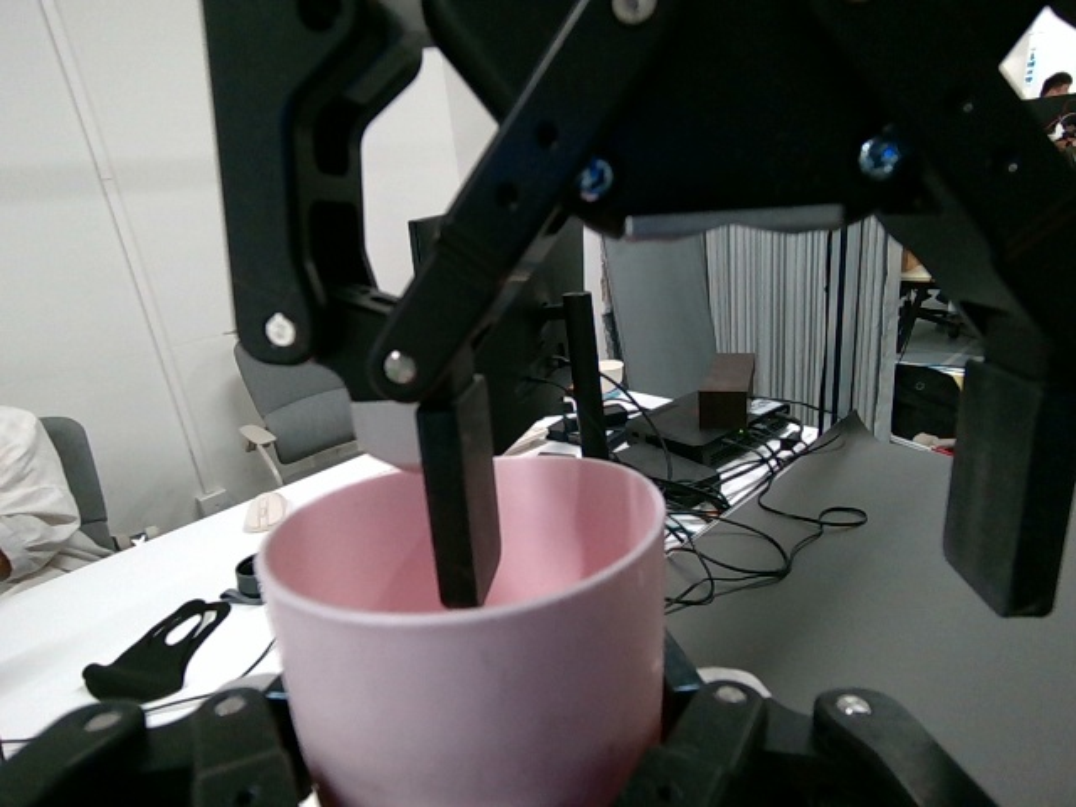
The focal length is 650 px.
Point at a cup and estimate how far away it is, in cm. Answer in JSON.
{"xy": [456, 673], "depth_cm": 8.3}
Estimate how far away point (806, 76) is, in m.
0.092
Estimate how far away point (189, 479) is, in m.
2.118
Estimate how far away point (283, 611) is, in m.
0.091
